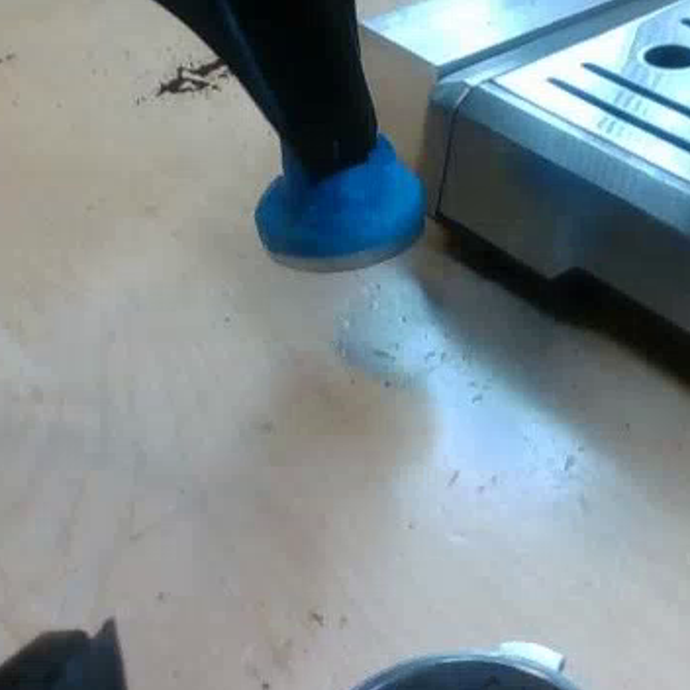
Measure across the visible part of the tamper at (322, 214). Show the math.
True size ≈ 4.9 cm
Opposite edges: (257, 233), (421, 186)
Size in pixels = sqrt((421 - 257)^2 + (233 - 186)^2) = 171 px
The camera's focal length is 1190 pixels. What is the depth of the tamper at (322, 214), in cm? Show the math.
Distance = focal length * true size / size in pixels = 1190 * 4.9 / 171 = 34.1 cm
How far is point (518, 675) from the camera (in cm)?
24.5
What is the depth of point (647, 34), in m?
0.407
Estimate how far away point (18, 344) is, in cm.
38.9
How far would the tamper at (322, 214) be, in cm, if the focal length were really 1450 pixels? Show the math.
Distance = focal length * true size / size in pixels = 1450 * 4.9 / 171 = 41.5 cm
